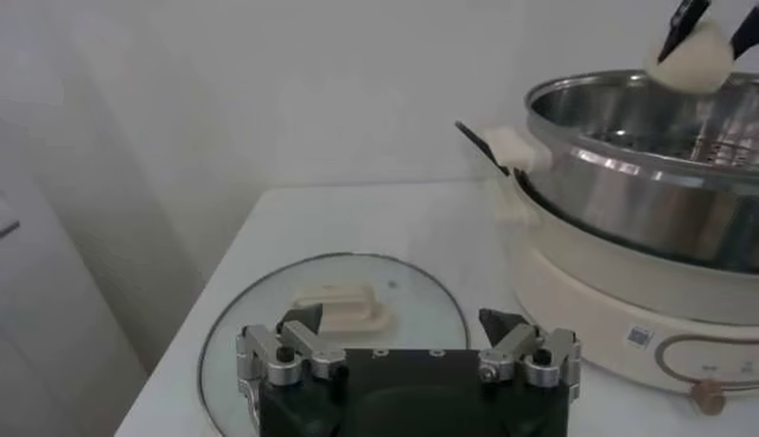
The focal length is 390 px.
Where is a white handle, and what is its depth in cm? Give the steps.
Pixel: (520, 152)
Edges: (485, 141), (550, 157)
Span in pixels = sqrt((550 - 485)^2 + (157 - 141)^2) = 67 px
Real span: about 6.6 cm
Distance from the camera = focal length * real span / span in pixels = 390 * 6.6 / 67 = 38.4 cm
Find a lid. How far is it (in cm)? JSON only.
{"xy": [428, 327], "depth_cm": 43.6}
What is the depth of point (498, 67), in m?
0.616
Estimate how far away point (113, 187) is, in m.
0.733
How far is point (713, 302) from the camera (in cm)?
29.8
